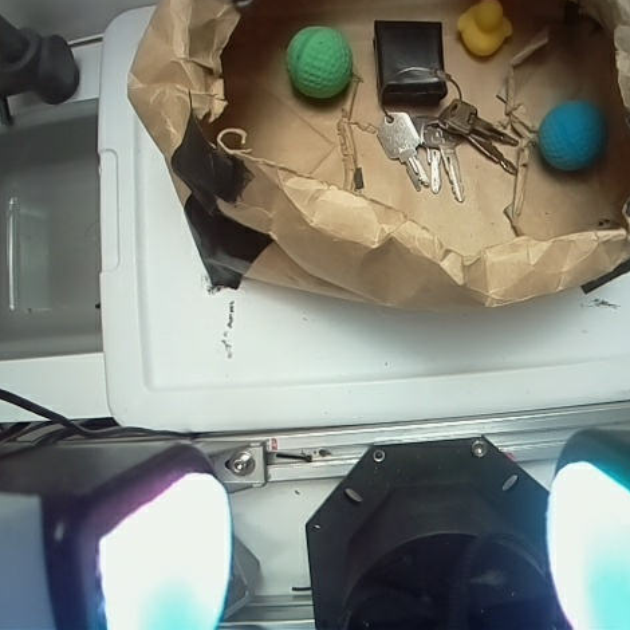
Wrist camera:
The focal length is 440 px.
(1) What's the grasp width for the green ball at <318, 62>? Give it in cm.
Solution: It's about 4.1 centimetres across.
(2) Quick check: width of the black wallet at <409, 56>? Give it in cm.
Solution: Probably around 4.1 centimetres.
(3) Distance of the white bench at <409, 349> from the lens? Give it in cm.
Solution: Somewhere near 28.0 centimetres.
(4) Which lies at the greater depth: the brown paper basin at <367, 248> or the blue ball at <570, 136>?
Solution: That's the blue ball.
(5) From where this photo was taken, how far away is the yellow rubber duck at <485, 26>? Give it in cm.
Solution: Looks like 26.8 centimetres.
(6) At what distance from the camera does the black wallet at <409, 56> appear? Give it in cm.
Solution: Approximately 26.7 centimetres.
